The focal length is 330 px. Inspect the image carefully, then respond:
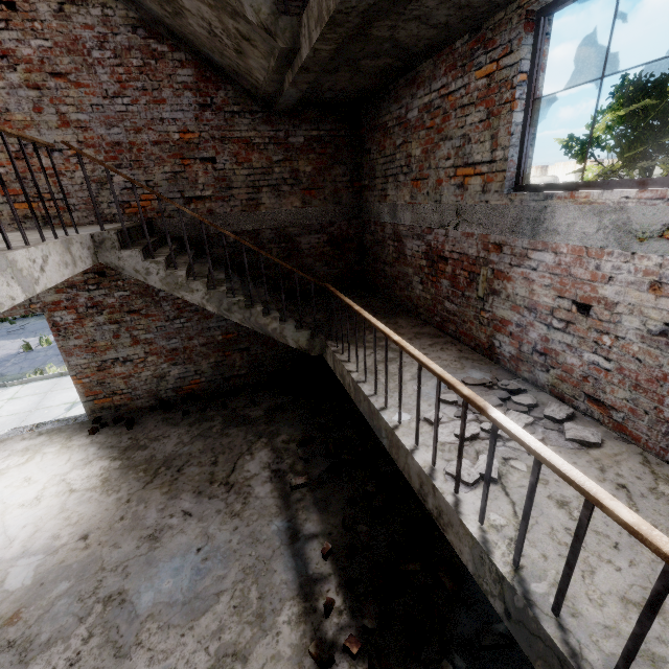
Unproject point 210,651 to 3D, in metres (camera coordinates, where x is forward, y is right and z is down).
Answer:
(3.01, -1.11, 2.85)

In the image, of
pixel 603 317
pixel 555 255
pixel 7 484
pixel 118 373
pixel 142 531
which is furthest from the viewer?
pixel 118 373

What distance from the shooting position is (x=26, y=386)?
34.3 ft

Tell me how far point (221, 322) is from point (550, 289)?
5.50m

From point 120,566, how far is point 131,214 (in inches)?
197

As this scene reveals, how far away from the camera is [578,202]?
8.62 feet

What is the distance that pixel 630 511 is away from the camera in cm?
120

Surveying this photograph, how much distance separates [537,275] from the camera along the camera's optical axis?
3094 mm

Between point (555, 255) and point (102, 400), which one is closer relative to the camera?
point (555, 255)

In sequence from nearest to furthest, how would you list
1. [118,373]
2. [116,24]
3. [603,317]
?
[603,317] → [116,24] → [118,373]

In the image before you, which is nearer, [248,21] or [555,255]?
[555,255]

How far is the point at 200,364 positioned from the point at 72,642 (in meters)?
4.28

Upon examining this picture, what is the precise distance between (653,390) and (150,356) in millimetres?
7053

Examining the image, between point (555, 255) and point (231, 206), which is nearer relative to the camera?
point (555, 255)

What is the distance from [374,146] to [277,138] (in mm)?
1680

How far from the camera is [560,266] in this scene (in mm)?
2861

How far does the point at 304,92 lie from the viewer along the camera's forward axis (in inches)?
194

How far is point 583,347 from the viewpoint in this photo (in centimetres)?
279

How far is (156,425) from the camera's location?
242 inches

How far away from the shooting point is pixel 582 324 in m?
2.77

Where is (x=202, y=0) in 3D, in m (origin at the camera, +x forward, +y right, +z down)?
(3.57, -1.41, -3.57)

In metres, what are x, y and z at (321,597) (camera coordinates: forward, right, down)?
(3.35, -0.13, 2.64)

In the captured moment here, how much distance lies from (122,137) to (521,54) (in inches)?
212
